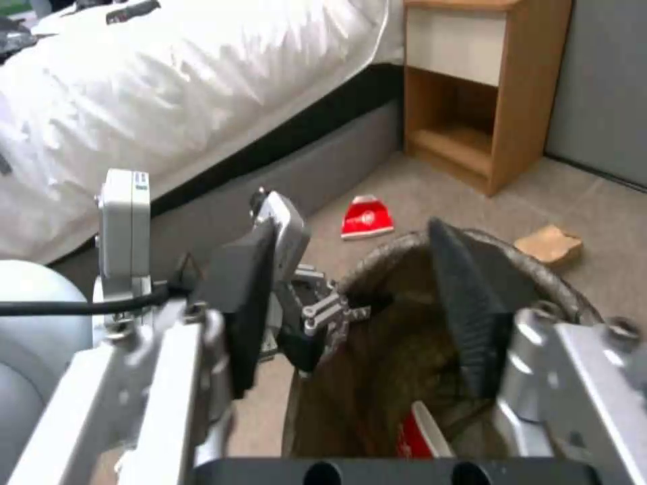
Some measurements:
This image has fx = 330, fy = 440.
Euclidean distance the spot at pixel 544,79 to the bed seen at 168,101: 112.3 centimetres
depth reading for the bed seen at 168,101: 82.8 centimetres
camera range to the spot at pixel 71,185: 76.5 centimetres
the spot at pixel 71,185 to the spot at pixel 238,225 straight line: 43.9 centimetres
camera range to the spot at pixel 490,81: 95.0 centimetres
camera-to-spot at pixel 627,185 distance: 99.1 centimetres
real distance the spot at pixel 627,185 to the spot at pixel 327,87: 95.3 centimetres
